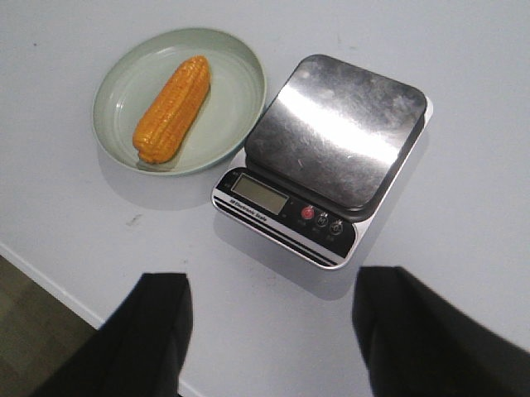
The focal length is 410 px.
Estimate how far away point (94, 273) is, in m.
0.405
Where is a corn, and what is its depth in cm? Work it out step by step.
Position in the image: (161, 131)
Opposite edges: (156, 99), (193, 119)
Apparent size = √((193 − 156)² + (119 − 99)²) = 42 px
True size ≈ 4.5 cm
Depth = focal length × true size / apparent size = 410 × 4.5 / 42 = 43.9 cm
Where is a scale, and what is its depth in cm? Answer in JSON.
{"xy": [315, 169], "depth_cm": 37.5}
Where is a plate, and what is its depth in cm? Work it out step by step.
Position in the image: (234, 102)
Opposite edges: (94, 101), (263, 101)
Apparent size = 263 − 94 = 169 px
True size ≈ 19.5 cm
Depth = focal length × true size / apparent size = 410 × 19.5 / 169 = 47.3 cm
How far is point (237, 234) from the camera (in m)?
0.401
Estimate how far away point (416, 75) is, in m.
0.454
